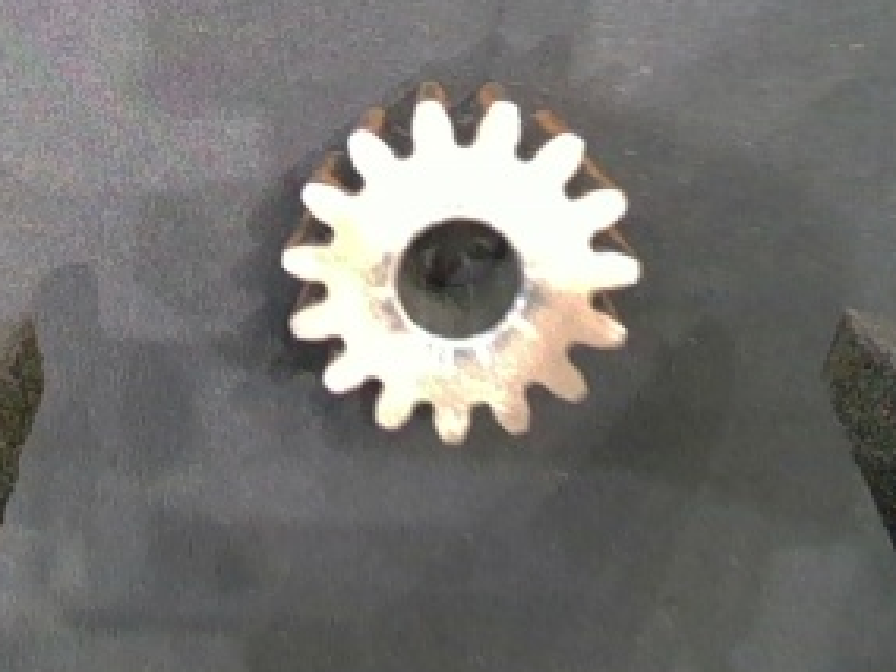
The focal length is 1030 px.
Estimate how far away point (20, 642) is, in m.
0.178
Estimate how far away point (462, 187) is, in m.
0.119
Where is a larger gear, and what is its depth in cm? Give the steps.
Position in the image: (455, 200)
Edges: (379, 386), (561, 128)
Size in pixels = √((561 − 379)² + (386 − 128)²) = 316 px
Real size ≈ 3.8 cm
Distance = focal length × real size ÷ size in pixels = 1030 × 3.8 ÷ 316 = 12.4 cm
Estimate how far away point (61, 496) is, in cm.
16.7
